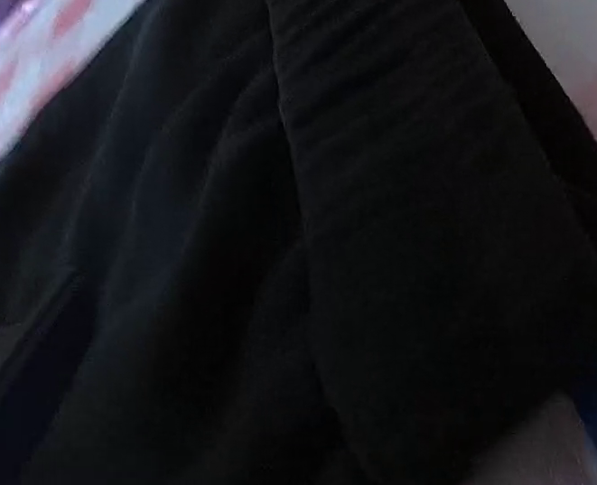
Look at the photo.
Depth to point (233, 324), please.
about 144 mm

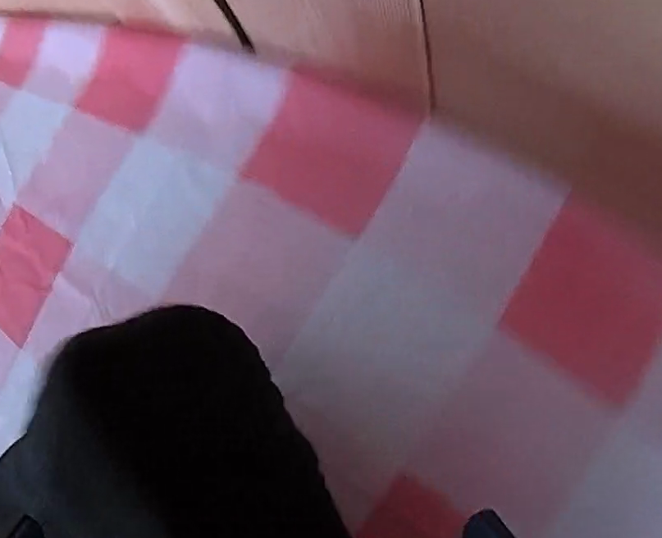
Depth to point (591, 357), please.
about 146 mm

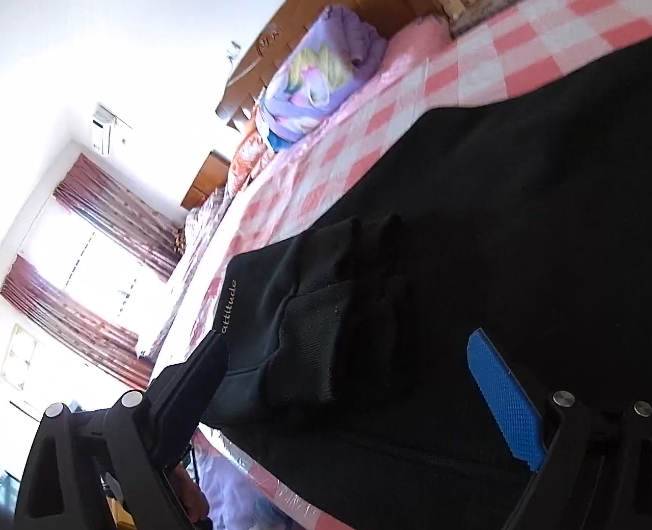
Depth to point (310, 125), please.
about 1290 mm

